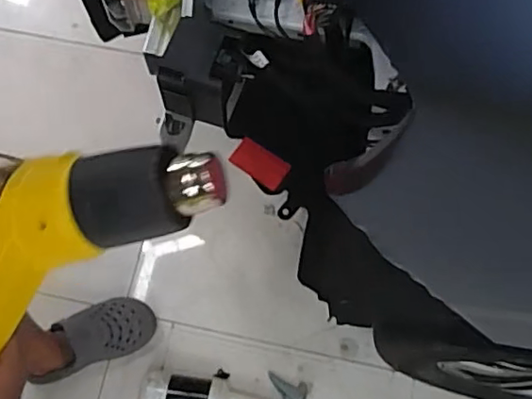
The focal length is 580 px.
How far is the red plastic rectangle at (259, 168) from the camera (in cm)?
101.6
